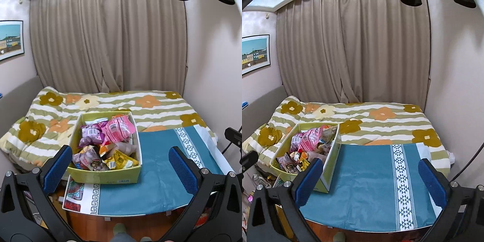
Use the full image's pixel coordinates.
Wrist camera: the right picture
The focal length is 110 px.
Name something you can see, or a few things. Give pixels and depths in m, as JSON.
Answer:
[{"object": "box", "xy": [330, 167], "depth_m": 0.407}, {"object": "bare teal cloth", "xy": [369, 178], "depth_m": 0.429}, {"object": "table", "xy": [363, 186], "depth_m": 0.400}]

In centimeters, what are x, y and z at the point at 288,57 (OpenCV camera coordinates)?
(-113.9, -97.6, 126.6)

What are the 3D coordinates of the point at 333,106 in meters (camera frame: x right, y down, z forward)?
(-0.376, -0.184, 1.427)

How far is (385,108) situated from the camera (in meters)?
1.345

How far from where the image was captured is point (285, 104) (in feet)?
4.239

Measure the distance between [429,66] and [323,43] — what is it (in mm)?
1428

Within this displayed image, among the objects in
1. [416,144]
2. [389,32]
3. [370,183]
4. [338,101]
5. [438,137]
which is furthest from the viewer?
[338,101]

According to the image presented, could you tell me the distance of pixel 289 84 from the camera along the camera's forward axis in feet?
4.896

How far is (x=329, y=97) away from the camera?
1.673m

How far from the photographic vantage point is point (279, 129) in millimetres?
981

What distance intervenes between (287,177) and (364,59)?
150.1cm

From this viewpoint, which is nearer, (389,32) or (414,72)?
(389,32)

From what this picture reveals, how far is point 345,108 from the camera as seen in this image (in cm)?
139.9

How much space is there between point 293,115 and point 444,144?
1754mm

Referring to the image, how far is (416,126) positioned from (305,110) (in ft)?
4.425

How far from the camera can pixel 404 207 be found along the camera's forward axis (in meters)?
0.305

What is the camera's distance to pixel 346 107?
1.427 metres

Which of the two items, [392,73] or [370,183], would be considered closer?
[370,183]
